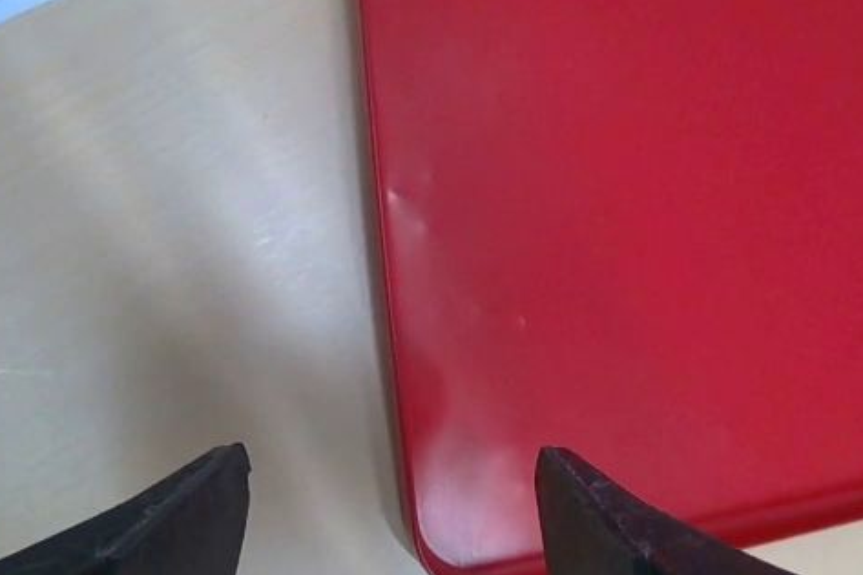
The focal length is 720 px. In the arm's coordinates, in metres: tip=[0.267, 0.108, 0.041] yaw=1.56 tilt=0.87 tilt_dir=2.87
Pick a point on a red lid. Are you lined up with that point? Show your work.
Red lid: pixel (679, 163)
Spot straight below the gripper: (360, 442)
Offset right in the picture ≈ 0.088 m
Offset up in the picture ≈ 0.073 m
Picture right, in the arm's axes = (cos(yaw), sin(yaw)) = (cos(1.56), sin(1.56)) = (0.011, 1.000)
Picture up, in the arm's axes = (-sin(yaw), cos(yaw)) = (-1.000, 0.011)
Move = offset right * picture right + offset up * picture up = 0.088 * (0.011, 1.000) + 0.073 * (-1.000, 0.011) = (-0.072, 0.089) m
Goal = tip + move = (0.267, 0.108) + (-0.072, 0.089) = (0.195, 0.197) m
Length of the move = sqrt((-0.072)^2 + 0.089^2) = 0.114 m
Lined up (within 0.02 m)? 0.114 >= 0.02, so no
